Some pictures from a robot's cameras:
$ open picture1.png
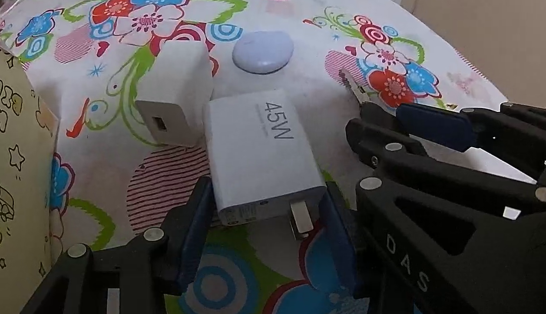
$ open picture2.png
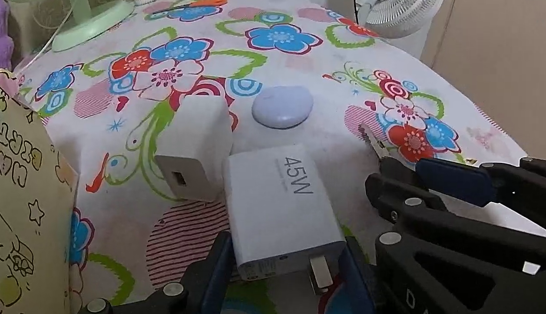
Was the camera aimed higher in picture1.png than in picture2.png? no
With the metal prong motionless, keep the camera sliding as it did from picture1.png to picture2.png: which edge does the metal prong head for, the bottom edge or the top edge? the bottom edge
